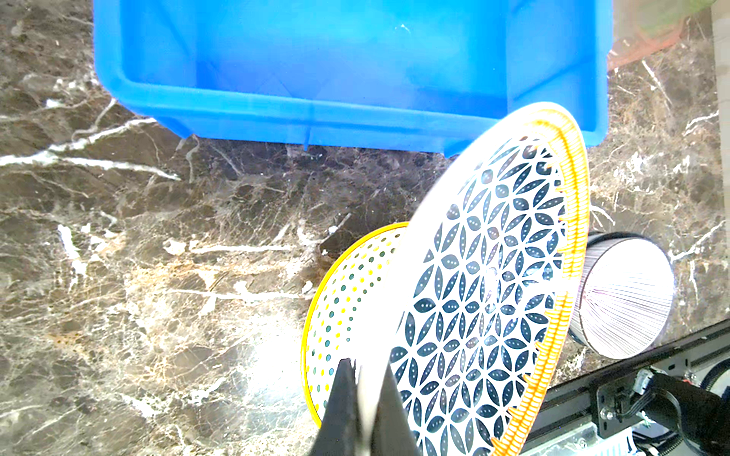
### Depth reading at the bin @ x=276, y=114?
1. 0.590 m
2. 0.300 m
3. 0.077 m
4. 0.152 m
4

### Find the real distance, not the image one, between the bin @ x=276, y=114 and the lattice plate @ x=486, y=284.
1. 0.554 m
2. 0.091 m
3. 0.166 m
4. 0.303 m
3

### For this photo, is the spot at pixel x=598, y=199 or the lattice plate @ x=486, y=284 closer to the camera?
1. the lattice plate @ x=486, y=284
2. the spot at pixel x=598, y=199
1

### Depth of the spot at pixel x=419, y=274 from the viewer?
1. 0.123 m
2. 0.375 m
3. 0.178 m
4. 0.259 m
1

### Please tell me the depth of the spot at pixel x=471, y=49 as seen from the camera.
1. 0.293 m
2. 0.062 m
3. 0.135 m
1

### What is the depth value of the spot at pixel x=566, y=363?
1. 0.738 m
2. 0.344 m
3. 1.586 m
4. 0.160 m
2

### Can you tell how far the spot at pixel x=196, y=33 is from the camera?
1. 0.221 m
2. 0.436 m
1

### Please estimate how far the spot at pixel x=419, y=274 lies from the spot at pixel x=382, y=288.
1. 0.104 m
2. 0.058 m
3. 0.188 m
2

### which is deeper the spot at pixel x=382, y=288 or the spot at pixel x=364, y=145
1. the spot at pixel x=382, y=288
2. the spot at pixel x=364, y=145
2

